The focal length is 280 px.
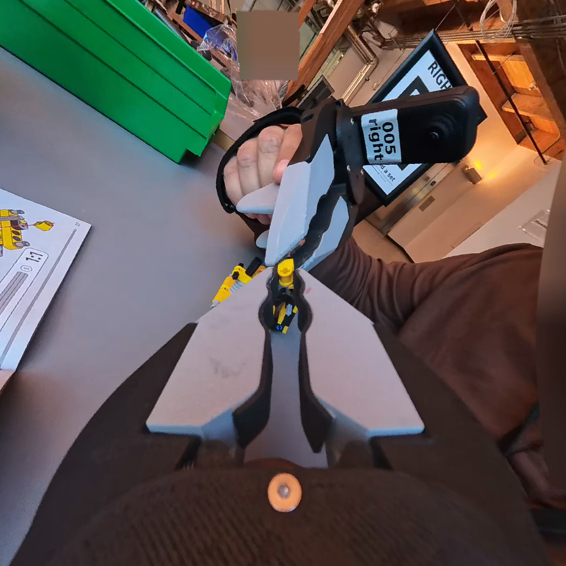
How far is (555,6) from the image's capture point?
2824 millimetres

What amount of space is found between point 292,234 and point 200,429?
0.108m

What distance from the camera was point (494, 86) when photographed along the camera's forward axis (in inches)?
176.64

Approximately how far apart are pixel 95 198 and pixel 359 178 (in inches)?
8.50

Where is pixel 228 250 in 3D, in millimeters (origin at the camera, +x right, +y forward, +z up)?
(-59, 307, 35)

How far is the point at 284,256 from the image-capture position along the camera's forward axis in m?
0.148

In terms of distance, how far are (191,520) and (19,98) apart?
0.368 m

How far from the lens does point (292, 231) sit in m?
0.150

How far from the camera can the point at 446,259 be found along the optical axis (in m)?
0.413

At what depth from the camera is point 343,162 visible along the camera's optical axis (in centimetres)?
20.7

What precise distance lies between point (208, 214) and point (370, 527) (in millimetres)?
333

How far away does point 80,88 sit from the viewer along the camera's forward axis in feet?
1.066

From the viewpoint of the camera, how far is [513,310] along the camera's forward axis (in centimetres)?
29.9

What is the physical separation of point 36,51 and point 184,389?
0.420m

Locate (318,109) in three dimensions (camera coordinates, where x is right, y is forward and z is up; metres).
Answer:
(0.023, 0.180, 0.108)

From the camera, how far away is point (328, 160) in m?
0.187

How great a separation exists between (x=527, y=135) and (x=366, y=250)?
10.905 ft

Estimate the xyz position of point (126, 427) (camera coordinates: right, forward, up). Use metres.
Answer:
(-0.035, 0.063, -0.033)
